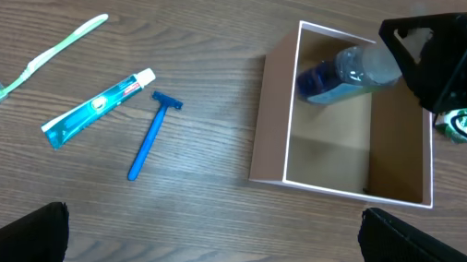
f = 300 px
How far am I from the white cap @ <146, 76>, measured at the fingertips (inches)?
12.0 inches.
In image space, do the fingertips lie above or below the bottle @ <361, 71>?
Below.
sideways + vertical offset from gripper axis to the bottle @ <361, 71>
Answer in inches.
Right by 6.1 inches and down by 1.1 inches.
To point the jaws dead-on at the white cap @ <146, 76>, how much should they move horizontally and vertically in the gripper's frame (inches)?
Left by 3.4 inches and down by 2.1 inches.
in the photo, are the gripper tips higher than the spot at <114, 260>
Yes.
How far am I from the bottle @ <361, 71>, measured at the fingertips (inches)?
11.0 inches.
